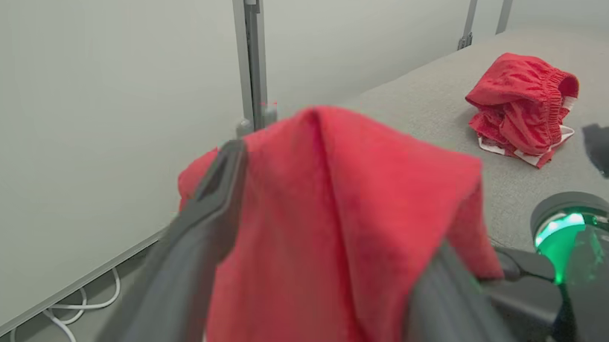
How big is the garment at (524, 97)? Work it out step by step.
Actual span ≈ 13.3 cm
Opposite edges: (505, 154), (538, 58)
Apparent span = √((538 − 505)² + (154 − 58)²) = 102 px
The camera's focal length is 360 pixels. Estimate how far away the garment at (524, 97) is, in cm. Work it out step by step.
Depth = focal length × actual span / apparent span = 360 × 13.3 / 102 = 46.9 cm
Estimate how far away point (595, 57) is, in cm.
77.7
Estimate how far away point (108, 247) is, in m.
0.66
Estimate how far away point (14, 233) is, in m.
0.53
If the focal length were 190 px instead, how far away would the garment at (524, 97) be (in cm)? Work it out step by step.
Depth = focal length × actual span / apparent span = 190 × 13.3 / 102 = 24.8 cm
